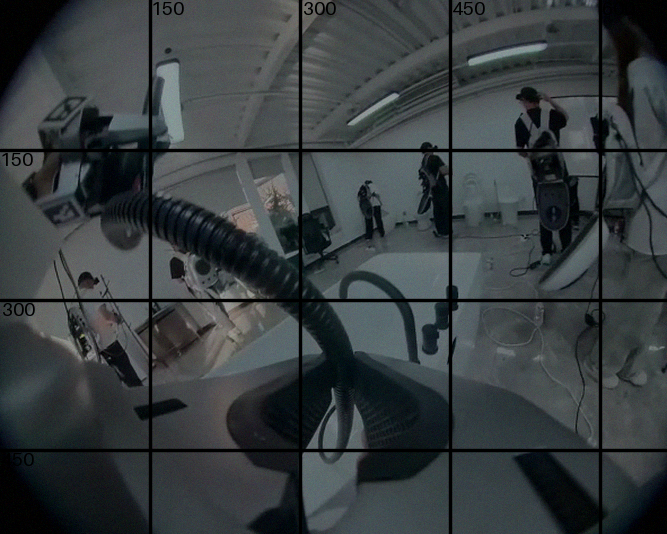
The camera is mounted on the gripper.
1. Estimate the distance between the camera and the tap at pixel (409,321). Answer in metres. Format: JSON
{"result_m": 0.29}
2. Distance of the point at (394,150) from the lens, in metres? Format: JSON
{"result_m": 3.61}
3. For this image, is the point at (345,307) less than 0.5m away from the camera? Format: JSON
{"result": false}
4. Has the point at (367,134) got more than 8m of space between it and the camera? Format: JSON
{"result": false}
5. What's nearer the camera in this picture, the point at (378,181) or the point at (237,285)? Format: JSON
{"result": "point at (237,285)"}
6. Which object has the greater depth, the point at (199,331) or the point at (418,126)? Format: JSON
{"result": "point at (418,126)"}
